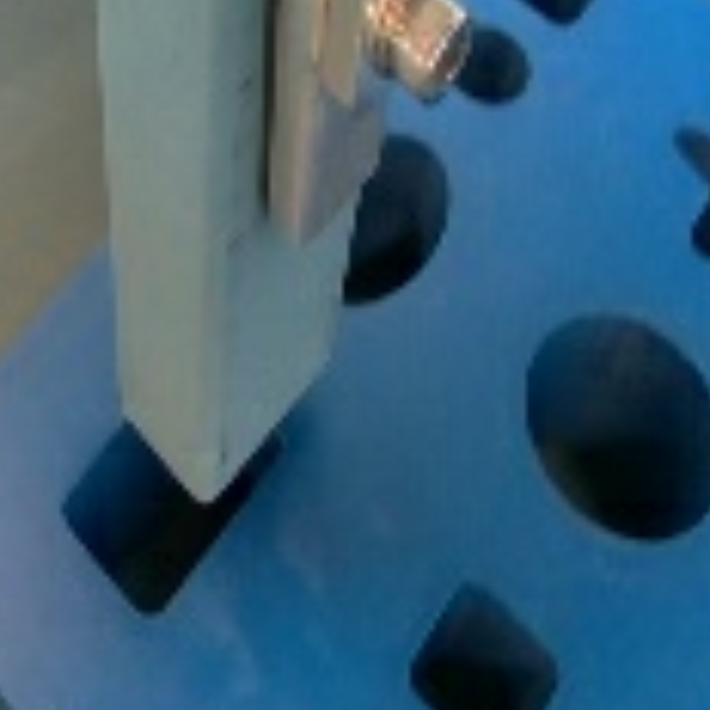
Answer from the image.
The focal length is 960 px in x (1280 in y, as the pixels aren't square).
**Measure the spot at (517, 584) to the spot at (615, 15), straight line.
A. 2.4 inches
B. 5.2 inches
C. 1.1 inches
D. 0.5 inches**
B

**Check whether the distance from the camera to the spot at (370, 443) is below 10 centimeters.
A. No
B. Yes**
A

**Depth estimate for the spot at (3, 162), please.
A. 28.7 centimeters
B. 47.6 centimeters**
A

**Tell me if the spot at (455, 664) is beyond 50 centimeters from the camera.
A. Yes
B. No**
B

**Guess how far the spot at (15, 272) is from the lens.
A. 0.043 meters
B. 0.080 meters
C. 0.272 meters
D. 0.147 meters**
C

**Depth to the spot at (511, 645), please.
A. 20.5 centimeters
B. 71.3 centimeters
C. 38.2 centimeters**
A

